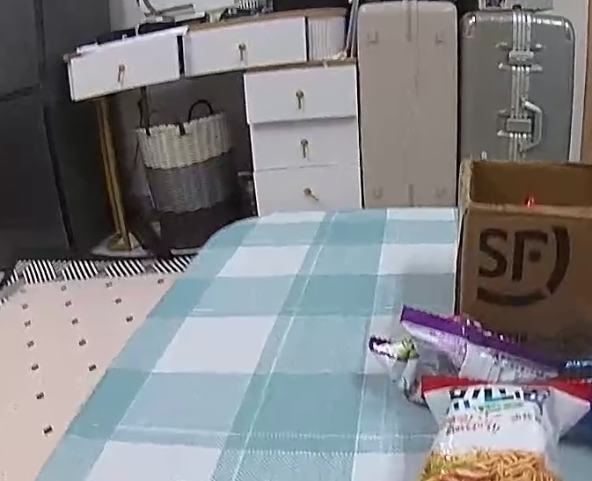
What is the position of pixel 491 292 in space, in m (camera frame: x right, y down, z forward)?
(0.114, 0.029, 0.304)

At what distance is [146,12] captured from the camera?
80.56 inches

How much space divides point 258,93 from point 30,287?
3.462 feet

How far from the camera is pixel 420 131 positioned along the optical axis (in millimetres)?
1628

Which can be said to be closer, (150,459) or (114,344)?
(150,459)

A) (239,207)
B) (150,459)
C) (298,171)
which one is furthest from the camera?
(239,207)

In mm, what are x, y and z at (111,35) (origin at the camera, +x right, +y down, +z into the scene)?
(-685, -729, 1755)

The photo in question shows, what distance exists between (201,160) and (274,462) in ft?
5.323

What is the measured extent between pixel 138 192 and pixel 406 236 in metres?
1.743

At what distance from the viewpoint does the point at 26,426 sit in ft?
3.521

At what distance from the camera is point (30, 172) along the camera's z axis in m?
1.878

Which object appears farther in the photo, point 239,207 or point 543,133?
point 239,207

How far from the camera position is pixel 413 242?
0.544 m

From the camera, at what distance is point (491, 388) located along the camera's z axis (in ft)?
0.743

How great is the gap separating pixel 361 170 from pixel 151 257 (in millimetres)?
786

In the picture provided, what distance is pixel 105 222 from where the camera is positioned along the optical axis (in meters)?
2.111

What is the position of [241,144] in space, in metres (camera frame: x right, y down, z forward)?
(-0.202, -0.339, 1.907)

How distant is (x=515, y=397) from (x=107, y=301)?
1558 millimetres

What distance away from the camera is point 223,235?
63.2 centimetres

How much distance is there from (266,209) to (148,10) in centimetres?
102.8

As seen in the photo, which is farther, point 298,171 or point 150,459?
point 298,171

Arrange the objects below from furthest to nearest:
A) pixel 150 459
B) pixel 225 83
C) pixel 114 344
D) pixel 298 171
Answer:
pixel 225 83, pixel 298 171, pixel 114 344, pixel 150 459

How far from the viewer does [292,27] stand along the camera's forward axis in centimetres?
159.1
